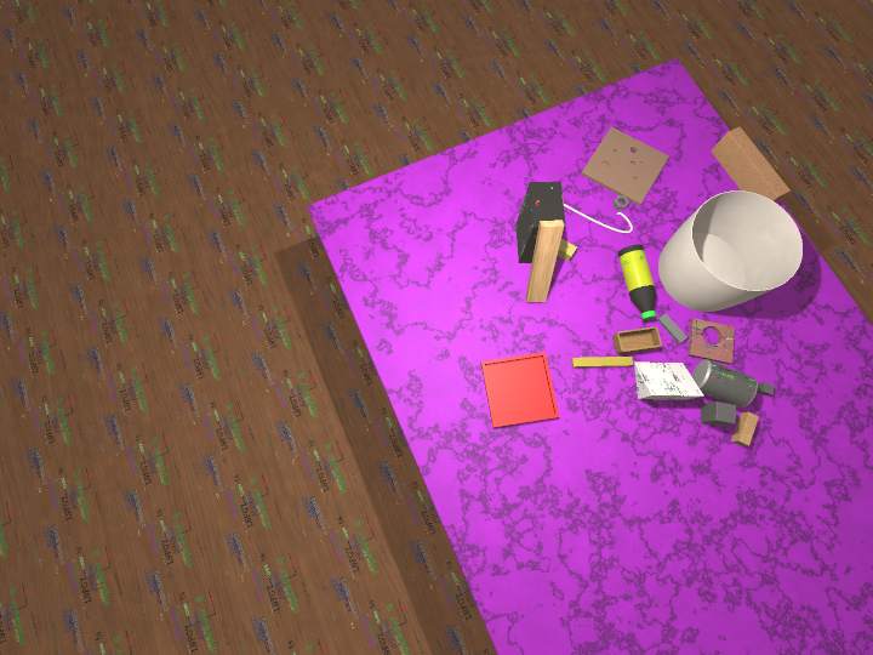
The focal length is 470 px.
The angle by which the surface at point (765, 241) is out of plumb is 3 degrees.
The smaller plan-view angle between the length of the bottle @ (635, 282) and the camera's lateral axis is 81 degrees.
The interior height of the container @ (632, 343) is 1.2 inches.
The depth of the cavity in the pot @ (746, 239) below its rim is 6.8 inches.
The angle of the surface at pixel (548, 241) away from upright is 24 degrees.
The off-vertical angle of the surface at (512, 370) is 90 degrees.
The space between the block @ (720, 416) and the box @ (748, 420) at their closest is 1.4 inches.
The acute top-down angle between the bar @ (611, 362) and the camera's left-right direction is 1 degree.
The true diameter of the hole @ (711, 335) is 1.8 inches.
